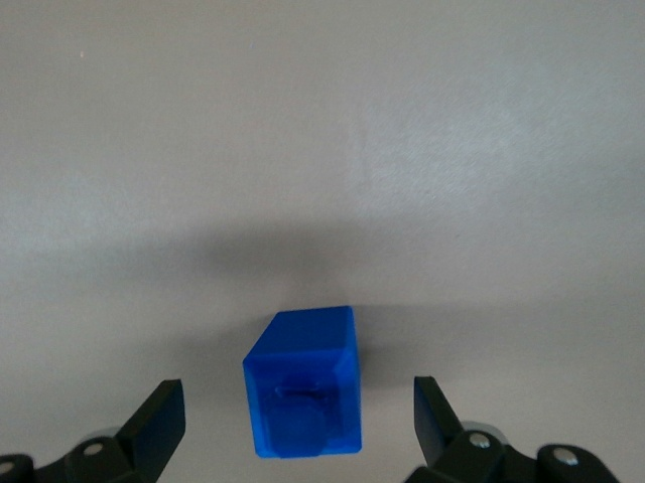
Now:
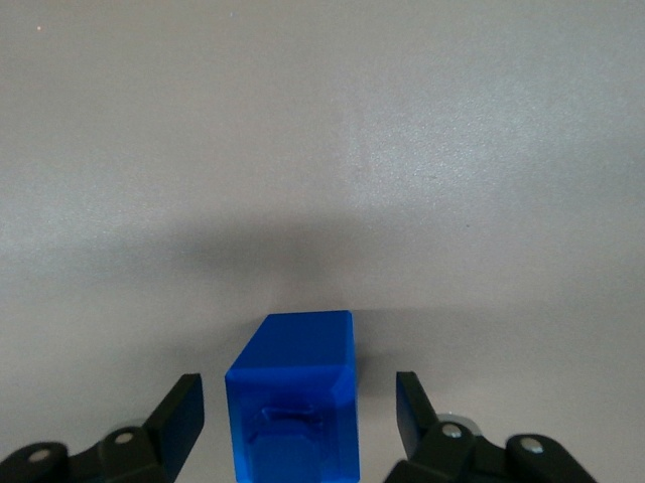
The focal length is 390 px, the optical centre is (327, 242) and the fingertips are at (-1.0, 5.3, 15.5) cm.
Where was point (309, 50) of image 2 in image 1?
[319, 78]
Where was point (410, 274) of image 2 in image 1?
[407, 276]
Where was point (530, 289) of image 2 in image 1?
[514, 293]
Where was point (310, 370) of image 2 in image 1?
[316, 357]
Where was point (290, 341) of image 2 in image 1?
[299, 333]
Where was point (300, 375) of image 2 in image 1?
[307, 361]
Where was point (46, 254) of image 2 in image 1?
[82, 253]
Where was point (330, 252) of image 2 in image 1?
[334, 256]
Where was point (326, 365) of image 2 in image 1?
[329, 350]
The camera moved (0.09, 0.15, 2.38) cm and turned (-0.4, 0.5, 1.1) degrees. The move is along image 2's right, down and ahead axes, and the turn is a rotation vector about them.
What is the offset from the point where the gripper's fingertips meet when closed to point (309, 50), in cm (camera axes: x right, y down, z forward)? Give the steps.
Match in image 1: (319, 78)
Lens distortion: small
Corrected for the turn = (319, 78) rotated by (0.4, -0.5, -1.1) degrees = (312, 75)
Parallax in y = 75 - 50 = 25 px
Pixels from centre = 75 - 242 = -167 px
Depth = (focal length × move down - pixels from centre × move ahead) / parallax = (390 × 0.15 - (-167) × 2.38) / 25 = (58.5 - (-397.46)) / 25 = 455.96 / 25 = 18.2 cm
Right of the camera = (x - centre x) × depth / focal length = (309 - 327) × 18.2 / 390 = -0.8 cm
Down from the camera = (y - centre y) × depth / focal length = (50 - 242) × 18.2 / 390 = -9.0 cm
Offset = (right, down, depth) - fingertips = (-0.8, -9.0, 18.2) - (-1.0, 5.3, 15.5) = (0.2, -14.3, 2.7) cm
Would the fingertips close on that exact spot? no
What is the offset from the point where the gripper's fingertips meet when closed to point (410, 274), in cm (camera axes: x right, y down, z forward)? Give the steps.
Match in image 1: (407, 276)
Lens distortion: small
Corrected for the turn = (407, 276) rotated by (0.4, -0.5, -1.1) degrees = (404, 272)
Parallax in x = 404 - 410 = -6 px, too small to triangulate
Depth by eye ≈ 19.7 cm
Right of the camera = (x - centre x) × depth / focal length = (410 - 327) × 19.7 / 390 = 4.2 cm
Down from the camera = (y - centre y) × depth / focal length = (274 - 242) × 19.7 / 390 = 1.6 cm
Offset = (right, down, depth) - fingertips = (4.2, 1.6, 19.7) - (-1.0, 5.3, 15.5) = (5.2, -3.7, 4.2) cm
Would the fingertips close on that exact spot? no
